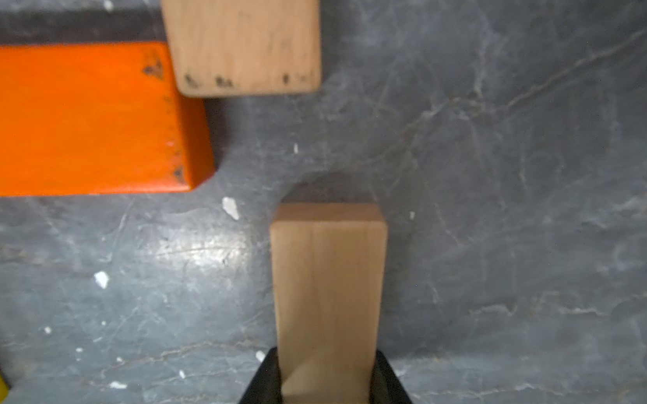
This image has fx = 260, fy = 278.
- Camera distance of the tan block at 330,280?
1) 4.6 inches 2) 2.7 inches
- 2
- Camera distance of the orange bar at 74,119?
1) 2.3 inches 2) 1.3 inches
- 1
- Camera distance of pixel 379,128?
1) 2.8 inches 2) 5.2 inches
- 1
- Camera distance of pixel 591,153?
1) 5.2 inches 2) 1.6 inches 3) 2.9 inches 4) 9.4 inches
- 3
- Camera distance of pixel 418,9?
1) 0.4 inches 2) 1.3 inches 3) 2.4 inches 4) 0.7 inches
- 3
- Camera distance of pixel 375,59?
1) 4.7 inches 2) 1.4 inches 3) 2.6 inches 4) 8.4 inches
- 3
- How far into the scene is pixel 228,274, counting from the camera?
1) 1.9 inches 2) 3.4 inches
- 2
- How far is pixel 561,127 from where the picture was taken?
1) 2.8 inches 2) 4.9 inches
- 1
